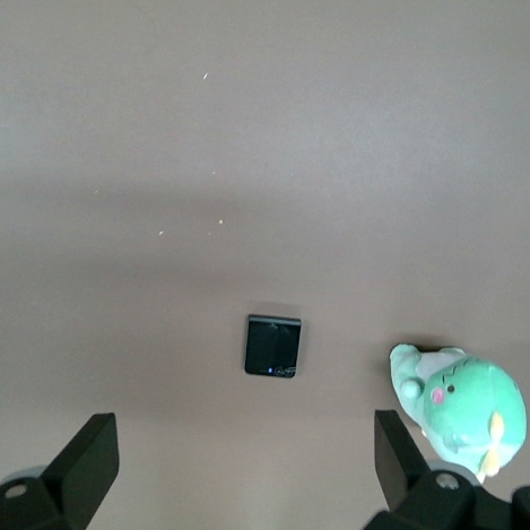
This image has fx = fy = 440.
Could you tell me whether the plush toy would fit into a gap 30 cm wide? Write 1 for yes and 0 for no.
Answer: 1
